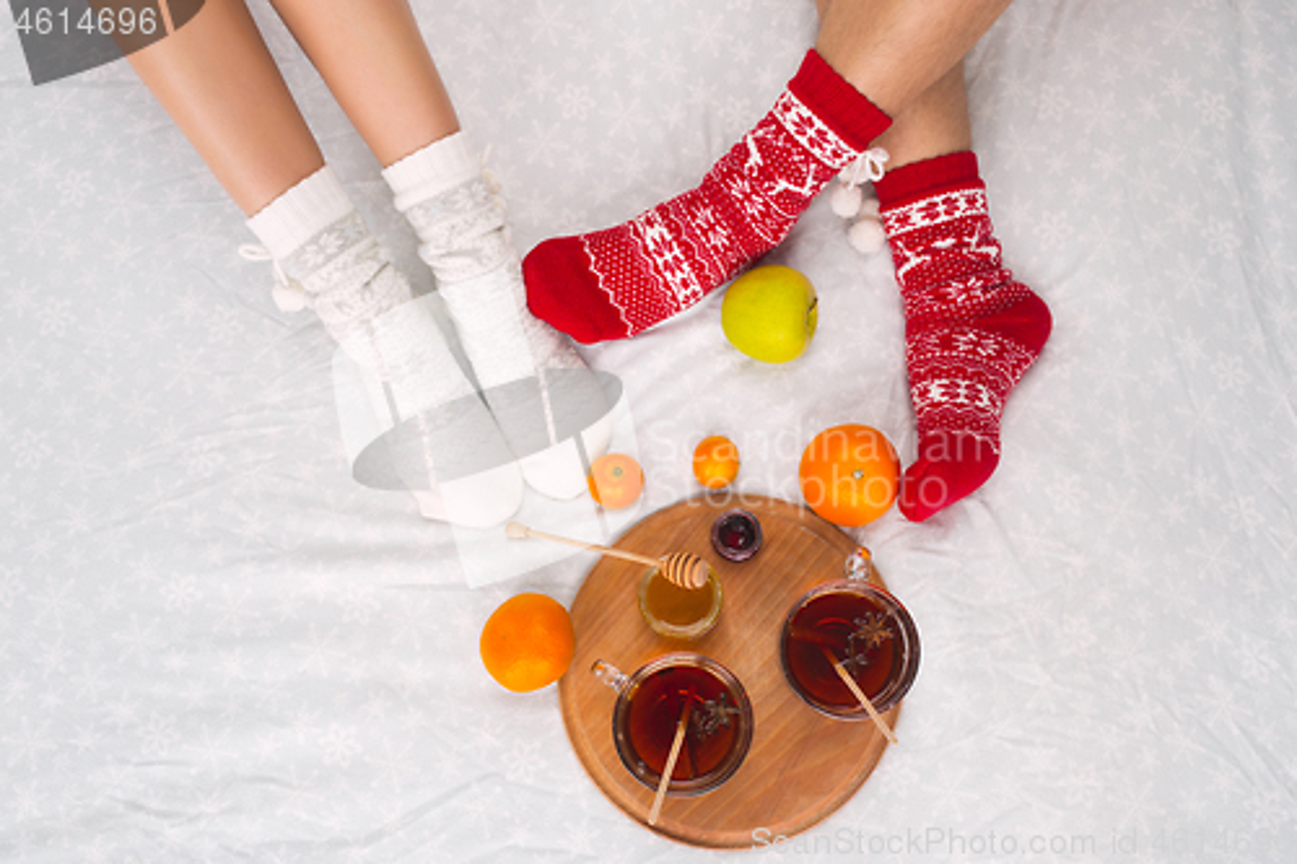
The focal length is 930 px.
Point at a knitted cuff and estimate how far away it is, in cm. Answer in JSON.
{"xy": [302, 214], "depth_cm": 77.4}
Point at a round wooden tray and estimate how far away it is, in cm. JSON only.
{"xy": [748, 649], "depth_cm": 75.5}
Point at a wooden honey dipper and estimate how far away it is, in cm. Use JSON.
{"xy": [670, 564], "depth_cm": 72.0}
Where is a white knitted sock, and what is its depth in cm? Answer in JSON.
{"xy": [501, 317], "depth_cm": 85.7}
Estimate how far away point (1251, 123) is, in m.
0.898
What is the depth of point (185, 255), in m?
0.925
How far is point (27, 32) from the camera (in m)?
0.943
